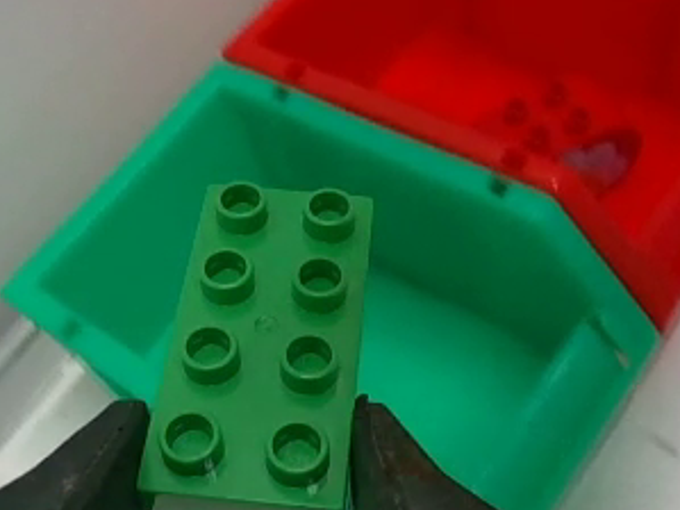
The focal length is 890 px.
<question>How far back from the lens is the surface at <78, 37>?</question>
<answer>Seen from the camera, the surface at <78, 37> lies at a depth of 40 centimeters.</answer>
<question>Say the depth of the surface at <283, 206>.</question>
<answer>From the viewpoint of this photo, the surface at <283, 206> is 16 centimeters away.</answer>
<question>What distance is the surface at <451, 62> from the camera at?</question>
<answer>The surface at <451, 62> is at a depth of 41 centimeters.</answer>
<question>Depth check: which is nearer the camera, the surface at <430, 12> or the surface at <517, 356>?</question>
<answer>Between the surface at <430, 12> and the surface at <517, 356>, the one closer to the camera is the surface at <517, 356>.</answer>
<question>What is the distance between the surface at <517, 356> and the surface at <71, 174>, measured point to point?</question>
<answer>Taking depth into account, the surface at <517, 356> and the surface at <71, 174> are 23 centimeters apart.</answer>
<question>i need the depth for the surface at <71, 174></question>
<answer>The surface at <71, 174> has a depth from the camera of 42 centimeters.</answer>
